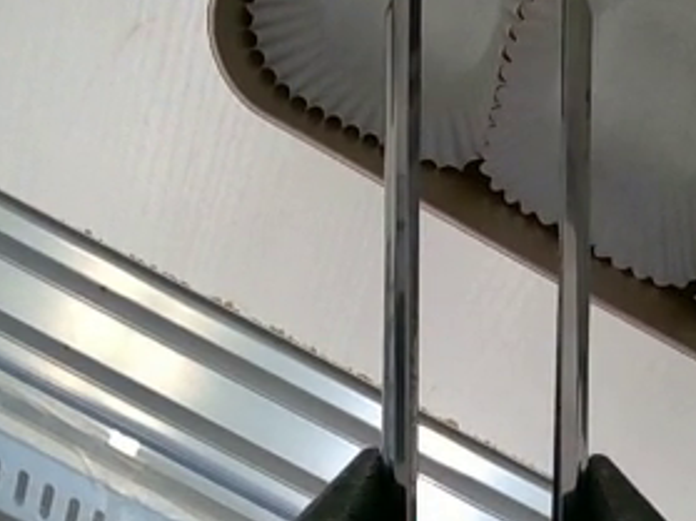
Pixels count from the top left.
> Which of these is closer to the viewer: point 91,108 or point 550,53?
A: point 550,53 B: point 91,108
A
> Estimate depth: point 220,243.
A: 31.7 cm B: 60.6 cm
A
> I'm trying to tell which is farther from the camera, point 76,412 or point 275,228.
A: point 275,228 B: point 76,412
B
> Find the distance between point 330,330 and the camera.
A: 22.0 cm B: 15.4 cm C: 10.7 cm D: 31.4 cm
D
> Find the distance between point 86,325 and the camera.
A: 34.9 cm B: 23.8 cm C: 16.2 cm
A
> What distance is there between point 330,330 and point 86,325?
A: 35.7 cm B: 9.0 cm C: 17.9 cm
B
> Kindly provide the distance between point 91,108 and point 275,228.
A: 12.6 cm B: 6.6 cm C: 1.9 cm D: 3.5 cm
B
